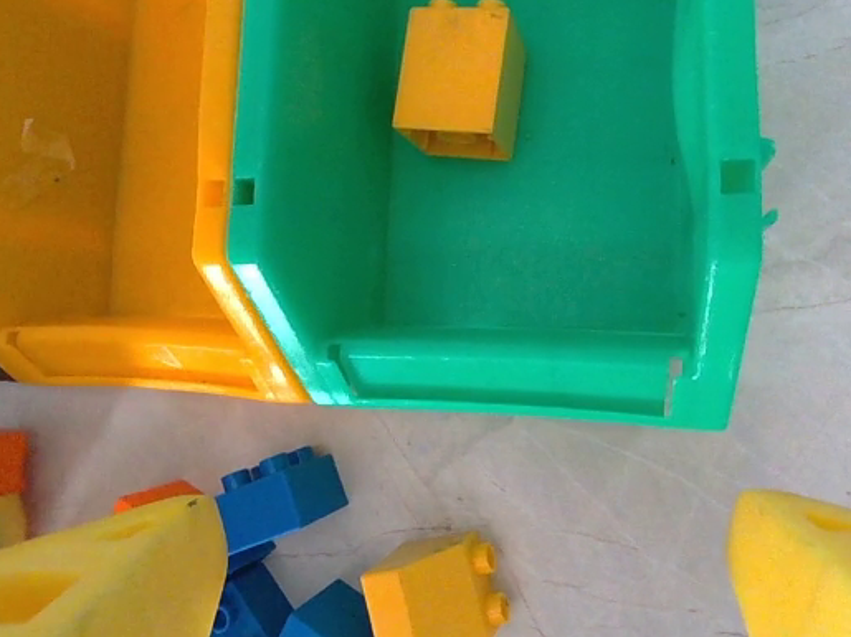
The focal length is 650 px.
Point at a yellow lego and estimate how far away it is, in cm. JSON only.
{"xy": [438, 603], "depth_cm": 19.4}
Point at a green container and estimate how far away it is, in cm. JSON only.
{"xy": [504, 372], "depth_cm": 17.5}
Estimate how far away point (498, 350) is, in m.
0.172
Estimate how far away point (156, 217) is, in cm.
25.6
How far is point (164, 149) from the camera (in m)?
0.259
